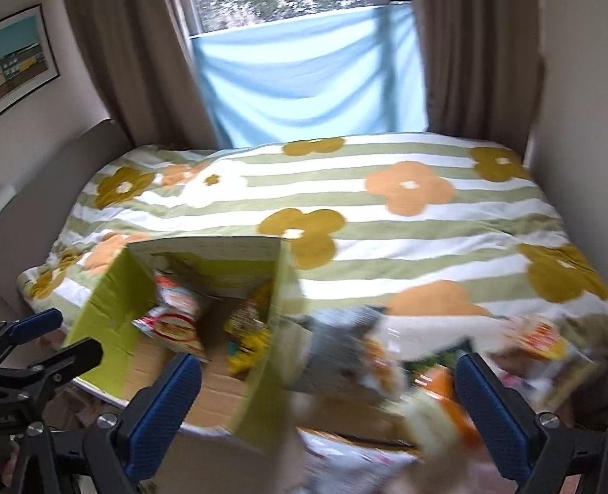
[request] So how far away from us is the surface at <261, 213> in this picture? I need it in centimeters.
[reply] 91.8 centimeters
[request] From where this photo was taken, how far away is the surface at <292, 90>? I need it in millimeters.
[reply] 1309 millimeters
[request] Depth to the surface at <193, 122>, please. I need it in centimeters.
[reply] 134.1 centimeters
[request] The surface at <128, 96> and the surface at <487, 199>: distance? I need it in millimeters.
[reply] 1602 millimeters
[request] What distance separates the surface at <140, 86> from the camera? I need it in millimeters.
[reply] 1153 millimeters
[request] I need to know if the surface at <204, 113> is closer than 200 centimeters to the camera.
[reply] Yes
